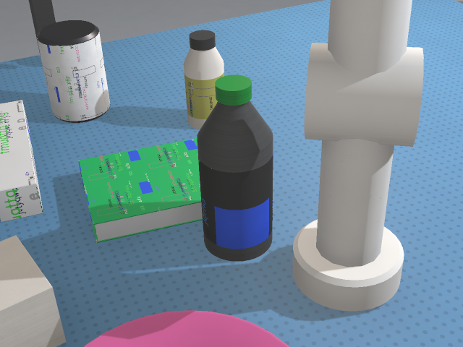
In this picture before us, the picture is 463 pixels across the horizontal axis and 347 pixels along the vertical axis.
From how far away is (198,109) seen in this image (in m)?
0.782

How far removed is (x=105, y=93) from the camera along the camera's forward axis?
0.825 metres

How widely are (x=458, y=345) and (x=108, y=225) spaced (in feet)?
1.069

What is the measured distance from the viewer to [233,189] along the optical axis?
55.2 centimetres

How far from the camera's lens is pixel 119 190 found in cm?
65.6

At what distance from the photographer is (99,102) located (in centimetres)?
81.8

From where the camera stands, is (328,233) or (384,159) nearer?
(384,159)

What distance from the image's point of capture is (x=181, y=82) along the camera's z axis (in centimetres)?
90.8

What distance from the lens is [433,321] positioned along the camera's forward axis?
530 mm

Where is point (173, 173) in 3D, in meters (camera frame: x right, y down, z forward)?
(-0.061, 0.000, 0.678)

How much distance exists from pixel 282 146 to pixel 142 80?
26.2 centimetres

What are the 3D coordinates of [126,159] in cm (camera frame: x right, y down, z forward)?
(-11.4, -1.5, 70.4)

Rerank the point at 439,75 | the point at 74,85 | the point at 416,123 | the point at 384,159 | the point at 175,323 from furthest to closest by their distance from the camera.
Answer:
the point at 439,75, the point at 74,85, the point at 175,323, the point at 384,159, the point at 416,123

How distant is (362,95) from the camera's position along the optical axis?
442 millimetres

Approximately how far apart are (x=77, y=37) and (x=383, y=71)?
1.443ft

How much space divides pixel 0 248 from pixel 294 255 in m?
0.242
